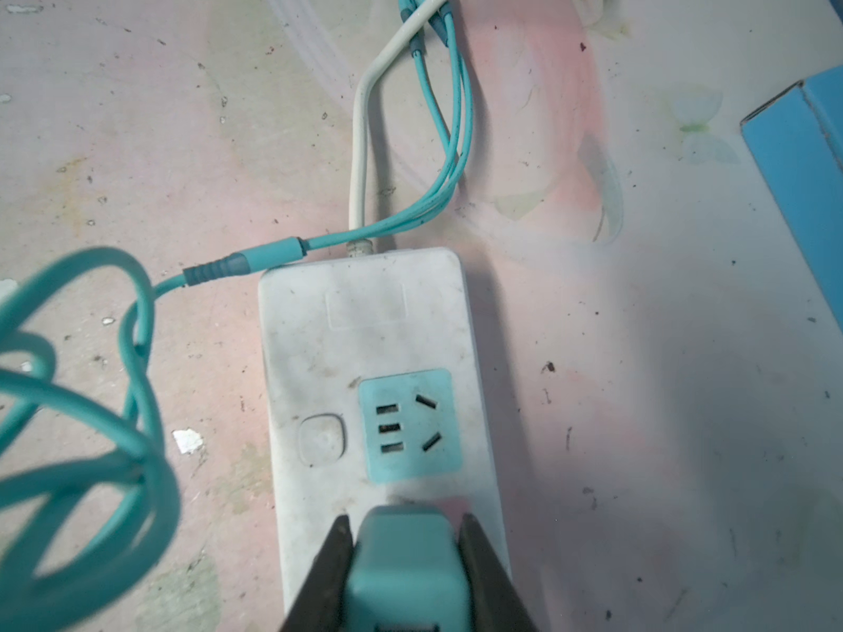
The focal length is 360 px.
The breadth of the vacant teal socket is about 3.2 cm.
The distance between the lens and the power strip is 12.5 cm.
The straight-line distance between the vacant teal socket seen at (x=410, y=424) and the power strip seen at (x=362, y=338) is 3.2 cm.
